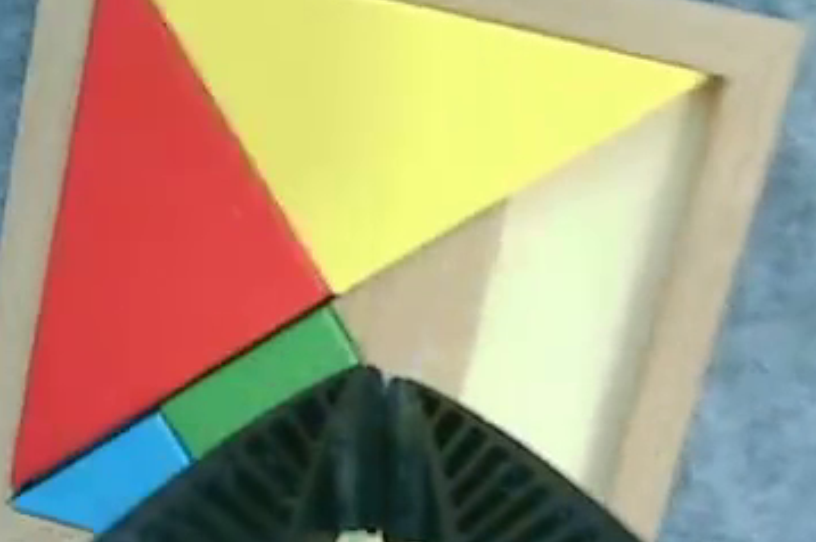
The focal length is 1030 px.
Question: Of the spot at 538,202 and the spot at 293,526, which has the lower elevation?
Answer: The spot at 538,202

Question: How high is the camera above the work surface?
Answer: 17.1 centimeters

